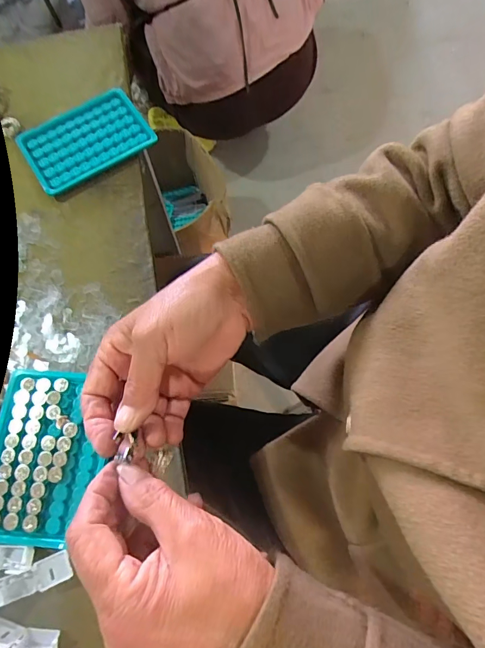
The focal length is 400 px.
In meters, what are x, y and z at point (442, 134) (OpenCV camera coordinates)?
(0.140, -0.132, 0.278)

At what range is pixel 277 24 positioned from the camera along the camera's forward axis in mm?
897

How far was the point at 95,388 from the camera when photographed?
25.2 cm

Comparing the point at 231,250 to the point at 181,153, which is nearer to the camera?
the point at 231,250

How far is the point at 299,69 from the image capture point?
3.377ft

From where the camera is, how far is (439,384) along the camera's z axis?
0.735 feet

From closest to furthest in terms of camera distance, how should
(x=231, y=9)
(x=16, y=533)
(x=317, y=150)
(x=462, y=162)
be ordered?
(x=462, y=162) → (x=16, y=533) → (x=231, y=9) → (x=317, y=150)

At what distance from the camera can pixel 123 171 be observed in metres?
0.422

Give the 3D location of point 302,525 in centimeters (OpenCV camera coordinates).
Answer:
(5.9, 20.0, 39.5)

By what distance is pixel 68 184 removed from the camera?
1.359 feet

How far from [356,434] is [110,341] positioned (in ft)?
0.532

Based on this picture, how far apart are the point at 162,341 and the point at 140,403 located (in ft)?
0.130

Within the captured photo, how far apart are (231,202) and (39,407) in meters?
0.993

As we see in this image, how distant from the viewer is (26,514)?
0.296 meters

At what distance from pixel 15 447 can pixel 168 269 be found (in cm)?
57.8

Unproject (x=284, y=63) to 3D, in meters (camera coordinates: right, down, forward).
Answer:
(0.103, -0.643, 0.988)

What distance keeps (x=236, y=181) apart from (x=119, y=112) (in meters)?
0.808

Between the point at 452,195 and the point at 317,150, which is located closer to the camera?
the point at 452,195

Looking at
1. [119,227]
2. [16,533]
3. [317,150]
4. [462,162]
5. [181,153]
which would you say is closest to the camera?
[462,162]

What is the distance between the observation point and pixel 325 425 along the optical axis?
14.57 inches

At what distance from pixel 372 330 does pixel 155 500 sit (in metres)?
0.166

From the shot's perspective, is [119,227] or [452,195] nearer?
[452,195]

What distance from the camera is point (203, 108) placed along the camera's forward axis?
3.333ft
